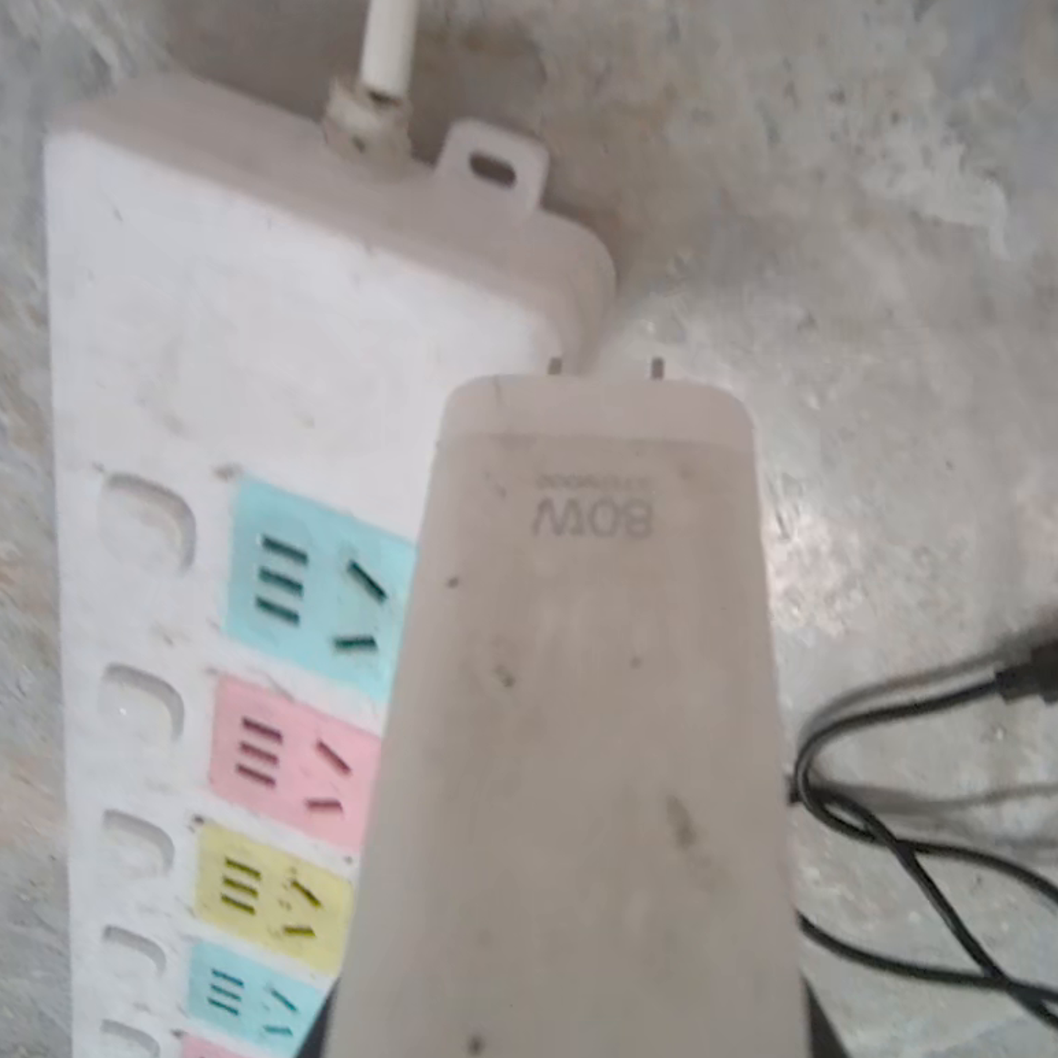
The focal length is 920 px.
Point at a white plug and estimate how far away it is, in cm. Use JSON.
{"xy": [574, 785], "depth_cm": 7.3}
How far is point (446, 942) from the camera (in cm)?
6.7
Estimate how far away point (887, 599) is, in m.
0.17
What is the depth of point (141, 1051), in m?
0.25
